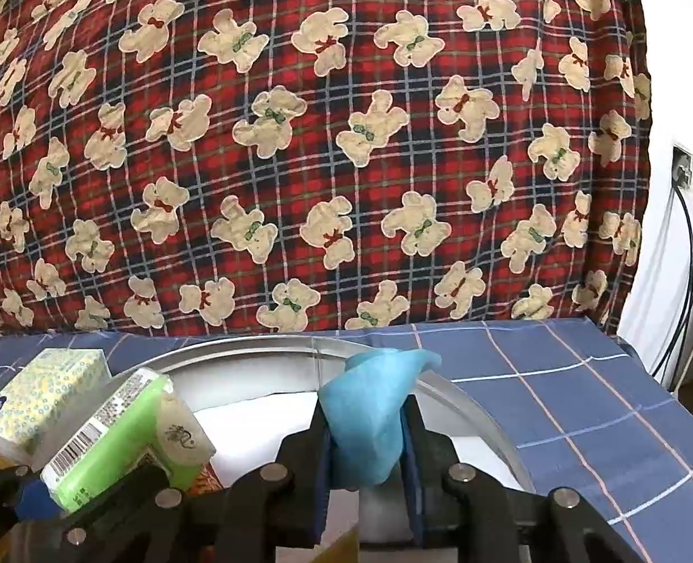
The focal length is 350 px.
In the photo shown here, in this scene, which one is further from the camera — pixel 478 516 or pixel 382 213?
pixel 382 213

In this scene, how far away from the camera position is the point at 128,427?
9.9cm

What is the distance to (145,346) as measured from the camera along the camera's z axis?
357mm

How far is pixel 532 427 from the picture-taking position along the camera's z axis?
9.27 inches

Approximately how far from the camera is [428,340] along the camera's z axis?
0.38 metres

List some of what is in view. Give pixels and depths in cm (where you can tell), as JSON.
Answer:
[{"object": "folded blue cloth", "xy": [371, 419], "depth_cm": 8.9}, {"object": "white block", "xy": [388, 526]}, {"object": "basin", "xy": [474, 411]}]

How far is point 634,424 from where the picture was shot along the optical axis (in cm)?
20.9

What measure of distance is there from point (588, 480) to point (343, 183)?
34.7cm

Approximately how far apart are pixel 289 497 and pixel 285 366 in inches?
7.76

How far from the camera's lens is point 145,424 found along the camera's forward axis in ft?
0.34

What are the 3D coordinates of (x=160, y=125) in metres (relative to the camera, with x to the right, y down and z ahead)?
(-0.191, -0.164, 0.296)

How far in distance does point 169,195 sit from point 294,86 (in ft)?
0.55

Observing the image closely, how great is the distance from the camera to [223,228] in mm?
353

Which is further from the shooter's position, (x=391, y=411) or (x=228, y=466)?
(x=228, y=466)

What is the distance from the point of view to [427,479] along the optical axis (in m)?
0.07

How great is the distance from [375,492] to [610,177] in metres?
0.45

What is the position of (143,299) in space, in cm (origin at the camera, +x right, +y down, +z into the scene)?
(-24.7, 1.6, 37.1)

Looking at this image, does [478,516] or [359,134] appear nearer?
[478,516]
